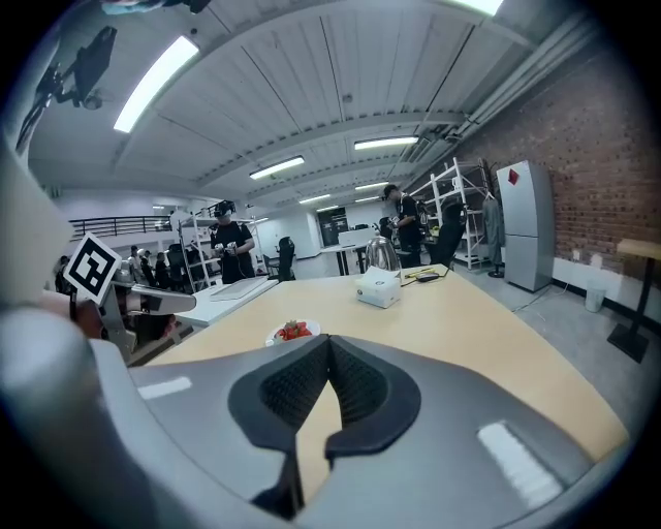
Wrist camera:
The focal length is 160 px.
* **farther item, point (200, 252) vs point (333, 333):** point (200, 252)
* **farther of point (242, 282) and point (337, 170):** point (337, 170)
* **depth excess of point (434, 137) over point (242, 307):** 1.70 metres
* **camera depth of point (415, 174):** 4.38 metres
